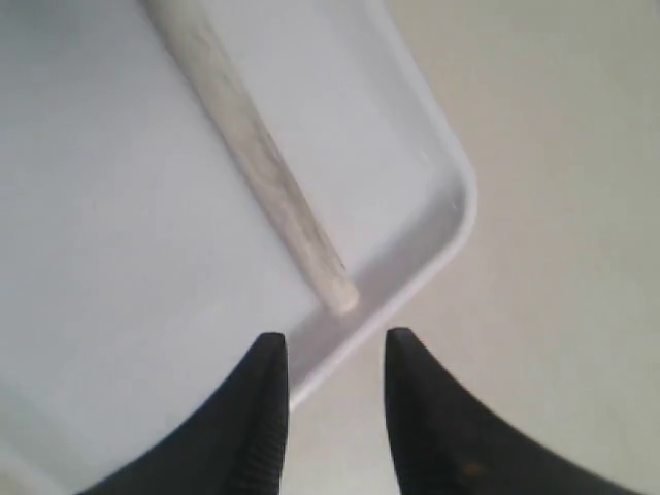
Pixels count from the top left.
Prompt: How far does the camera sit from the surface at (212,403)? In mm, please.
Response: Roughly 85 millimetres.

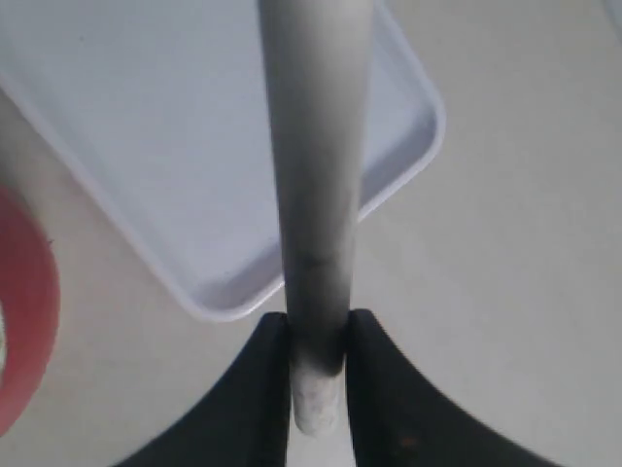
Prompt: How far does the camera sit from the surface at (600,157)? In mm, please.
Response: Roughly 362 millimetres.

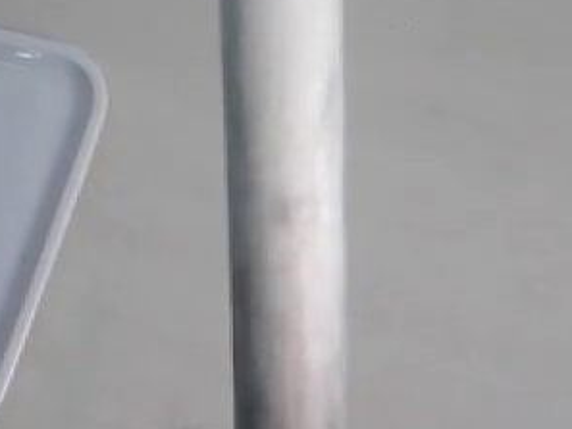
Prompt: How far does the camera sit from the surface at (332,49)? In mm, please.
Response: Roughly 101 millimetres.

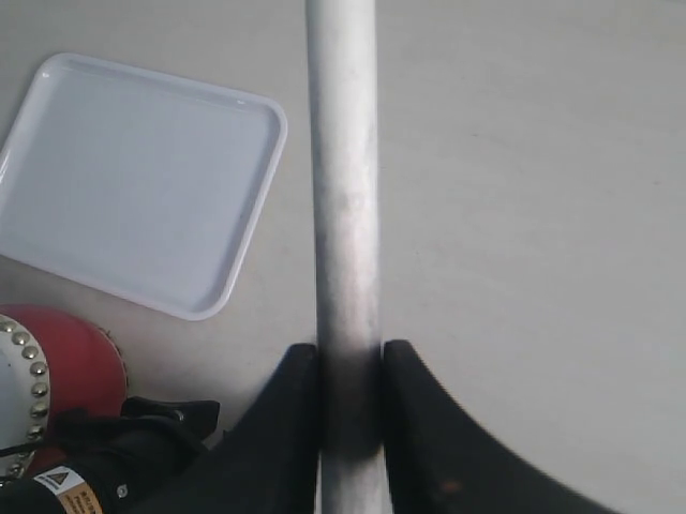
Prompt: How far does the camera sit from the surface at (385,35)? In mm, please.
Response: Roughly 454 millimetres.

